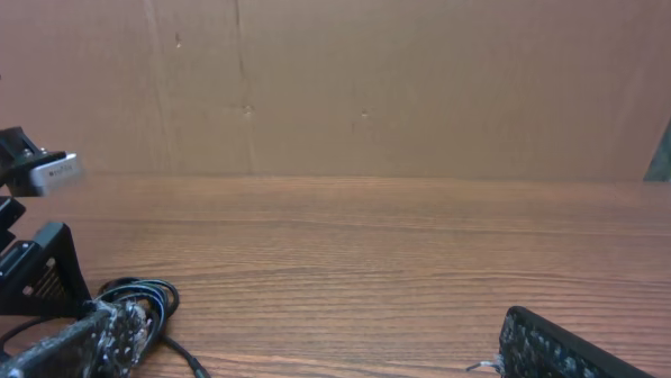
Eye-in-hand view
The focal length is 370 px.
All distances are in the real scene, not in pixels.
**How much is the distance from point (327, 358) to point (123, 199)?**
17.1 in.

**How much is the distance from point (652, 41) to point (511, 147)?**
9.0 in.

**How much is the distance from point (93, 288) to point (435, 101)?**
20.5 in.

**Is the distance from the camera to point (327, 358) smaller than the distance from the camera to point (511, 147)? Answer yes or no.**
Yes.

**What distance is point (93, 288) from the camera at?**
14.7 in.

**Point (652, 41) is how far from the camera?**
20.9 in.

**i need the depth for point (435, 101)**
22.8 in.

